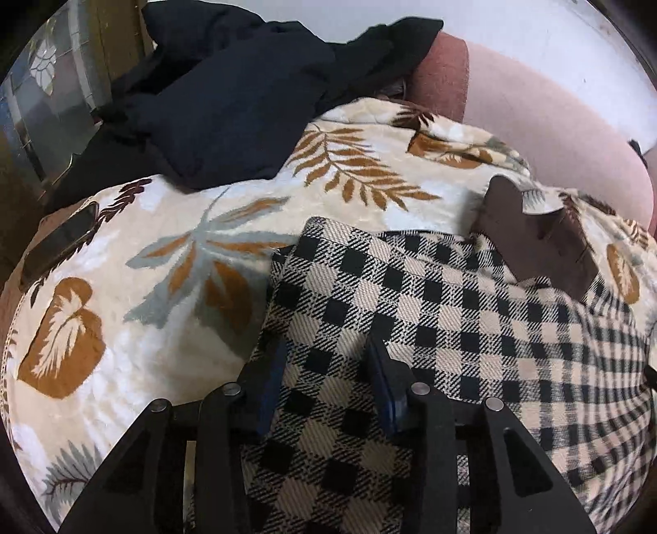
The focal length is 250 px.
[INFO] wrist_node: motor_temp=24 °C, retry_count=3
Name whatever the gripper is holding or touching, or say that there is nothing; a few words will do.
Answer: Possibly touching the checked cloth
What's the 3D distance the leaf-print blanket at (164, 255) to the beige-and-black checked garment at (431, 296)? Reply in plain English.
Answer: A straight line from the leaf-print blanket at (164, 255) to the beige-and-black checked garment at (431, 296) would be 19 cm long.
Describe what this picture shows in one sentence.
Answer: Two black gripper fingers reach over a black-and-beige checked cloth lying on a cream leaf-print cover, with a dark piece of fabric and a pink cushioned shape behind.
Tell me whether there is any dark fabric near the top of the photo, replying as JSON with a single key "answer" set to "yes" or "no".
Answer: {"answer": "yes"}
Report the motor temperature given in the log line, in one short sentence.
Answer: The motor temperature is 24 °C.
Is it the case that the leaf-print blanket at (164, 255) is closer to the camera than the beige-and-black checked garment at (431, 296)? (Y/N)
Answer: N
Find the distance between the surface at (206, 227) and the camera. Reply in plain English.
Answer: The range from the camera to the surface at (206, 227) is 18 cm.
